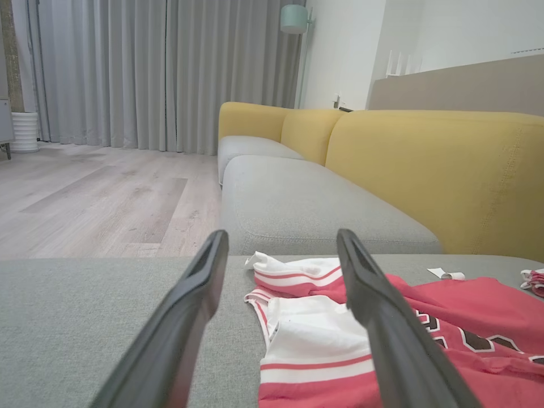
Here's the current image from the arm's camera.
From the camera, how far is pixel (78, 233)?
1.20 m.
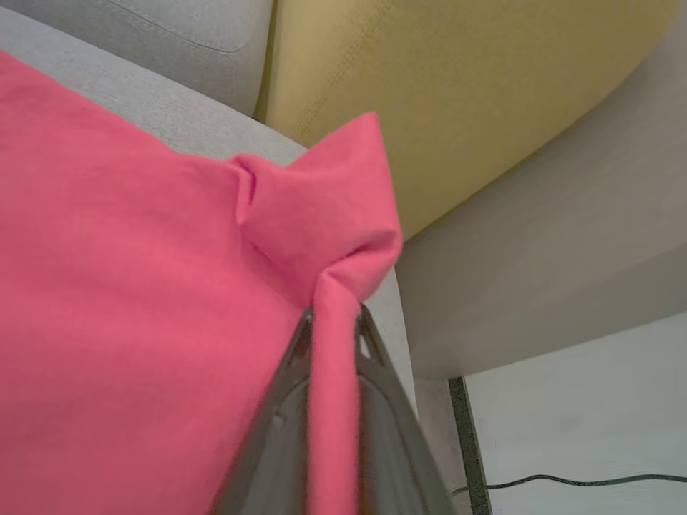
From the camera, how far is pixel (274, 28)?
0.50 m.
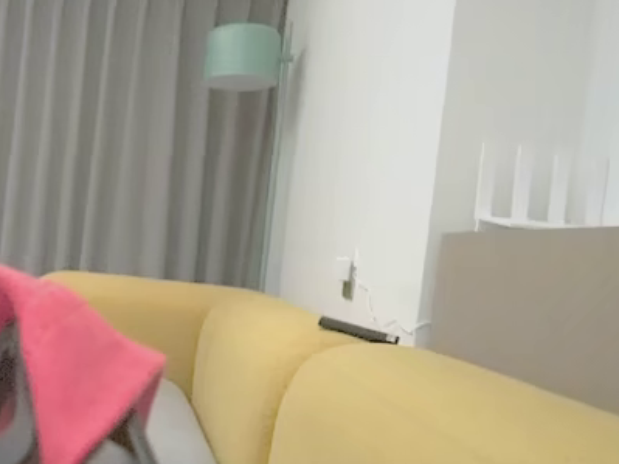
From the camera, how far is pixel (121, 70)?
3.46 m.
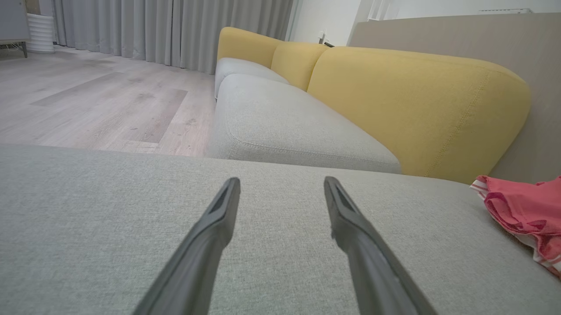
From the camera, how far is pixel (227, 85)?
1.06 m.
